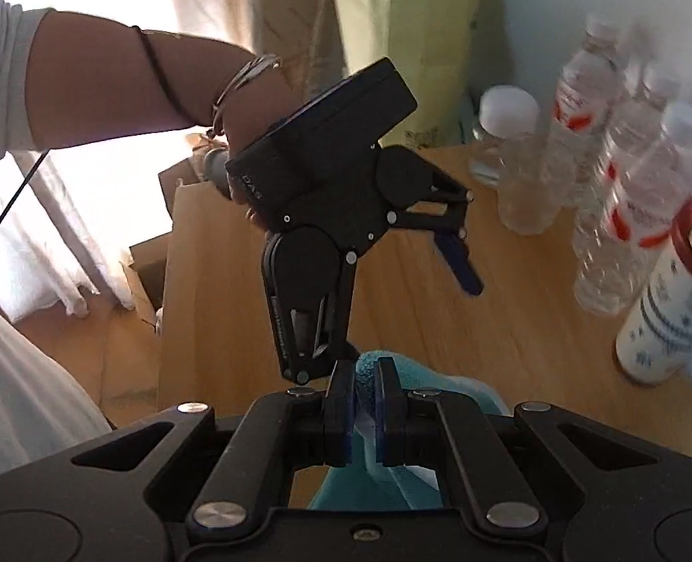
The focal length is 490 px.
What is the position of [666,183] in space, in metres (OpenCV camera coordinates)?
(0.233, -0.068, 0.303)

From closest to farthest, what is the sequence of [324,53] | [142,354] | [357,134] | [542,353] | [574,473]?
[574,473] → [357,134] → [542,353] → [324,53] → [142,354]

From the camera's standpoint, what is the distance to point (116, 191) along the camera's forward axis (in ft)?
3.481

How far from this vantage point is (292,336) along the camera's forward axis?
27.0 centimetres

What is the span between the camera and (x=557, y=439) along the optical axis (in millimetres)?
74

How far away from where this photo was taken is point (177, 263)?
1.660ft

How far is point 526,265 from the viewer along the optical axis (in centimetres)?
46.3

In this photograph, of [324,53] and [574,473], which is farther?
[324,53]

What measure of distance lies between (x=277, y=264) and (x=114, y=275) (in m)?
1.094

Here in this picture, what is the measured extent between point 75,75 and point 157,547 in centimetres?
30.9

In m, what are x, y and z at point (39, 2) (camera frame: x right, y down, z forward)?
(-0.605, -0.531, 0.722)

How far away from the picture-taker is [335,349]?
0.279 m

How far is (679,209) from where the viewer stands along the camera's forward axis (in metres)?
0.280

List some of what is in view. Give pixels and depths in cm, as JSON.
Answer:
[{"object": "yellow bag", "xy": [407, 37], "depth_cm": 50.7}]

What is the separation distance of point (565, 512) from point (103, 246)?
4.112 ft

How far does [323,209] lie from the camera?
10.62 inches

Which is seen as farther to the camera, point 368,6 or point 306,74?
point 306,74

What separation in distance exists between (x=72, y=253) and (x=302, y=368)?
1.080m
